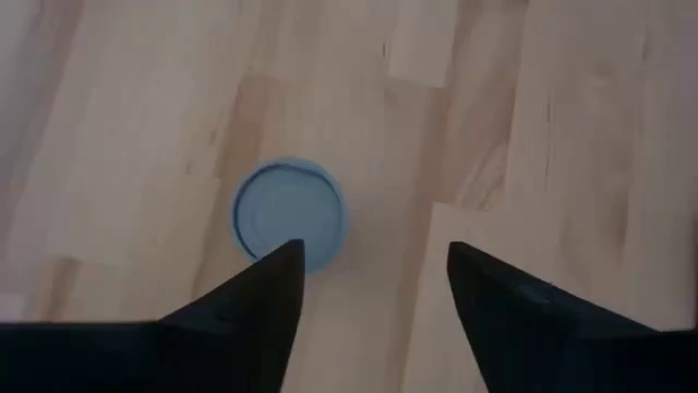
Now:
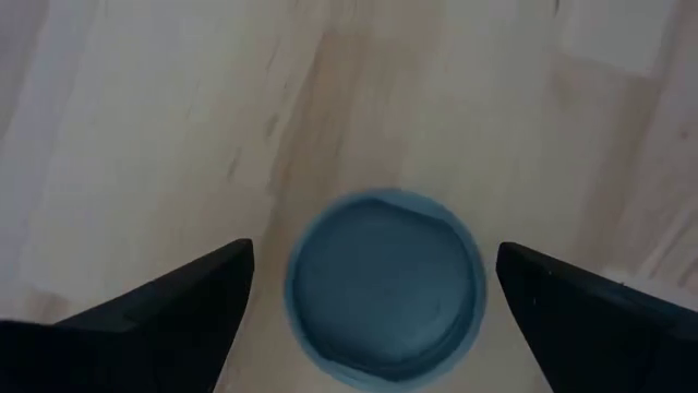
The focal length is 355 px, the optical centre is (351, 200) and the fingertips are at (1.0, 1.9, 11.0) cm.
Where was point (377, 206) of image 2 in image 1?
[282, 167]
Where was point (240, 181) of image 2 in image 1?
[194, 173]
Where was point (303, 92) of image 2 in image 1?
[232, 114]
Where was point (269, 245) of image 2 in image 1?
[218, 208]
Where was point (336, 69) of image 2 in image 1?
[252, 98]
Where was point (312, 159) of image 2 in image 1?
[241, 153]
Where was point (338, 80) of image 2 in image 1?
[254, 104]
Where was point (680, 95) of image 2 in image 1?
[461, 97]
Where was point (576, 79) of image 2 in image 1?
[399, 92]
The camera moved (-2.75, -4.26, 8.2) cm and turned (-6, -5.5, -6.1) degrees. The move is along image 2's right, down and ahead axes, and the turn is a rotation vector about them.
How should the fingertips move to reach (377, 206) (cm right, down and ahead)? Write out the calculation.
Same point in image 1: (282, 167)
Lens distortion: small
With the camera's turn undone = (282, 167) rotated by (6, 5.5, 6.1) degrees = (322, 124)
Parallax in y = 124 - 206 = -82 px
Pixels from centre = 124 - 200 = -76 px
Depth = (focal length * move down - pixels from centre * move ahead) / parallax = (355 * (-4.26) - (-76) * 8.2) / (-82) = (-1512.3 - (-623.2)) / (-82) = -889.1 / (-82) = 10.8 cm
Right of the camera = (x - centre x) * depth / focal length = (377 - 351) * 10.8 / 355 = 0.8 cm
Down from the camera = (y - centre y) * depth / focal length = (206 - 200) * 10.8 / 355 = 0.2 cm
From the fingertips = (right, down, depth) - fingertips = (0.8, 0.2, 10.8) - (1.0, 1.9, 11.0) = (-0.2, -1.7, -0.2) cm
Between the fingers? maybe
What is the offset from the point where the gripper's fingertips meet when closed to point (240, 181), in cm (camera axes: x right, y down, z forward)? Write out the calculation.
Same point in image 1: (194, 173)
Lens distortion: small
With the camera's turn undone = (194, 173) rotated by (6, 5.5, 6.1) degrees = (237, 122)
Parallax in y = 122 - 181 = -59 px
Pixels from centre = 122 - 200 = -78 px
Depth = (focal length * move down - pixels from centre * move ahead) / parallax = (355 * (-4.26) - (-78) * 8.2) / (-59) = (-1512.3 - (-639.6)) / (-59) = -872.7 / (-59) = 14.8 cm
Right of the camera = (x - centre x) * depth / focal length = (240 - 351) * 14.8 / 355 = -4.6 cm
Down from the camera = (y - centre y) * depth / focal length = (181 - 200) * 14.8 / 355 = -0.8 cm
From the fingertips = (right, down, depth) - fingertips = (-4.6, -0.8, 14.8) - (1.0, 1.9, 11.0) = (-5.6, -2.7, 3.8) cm
Between the fingers? no
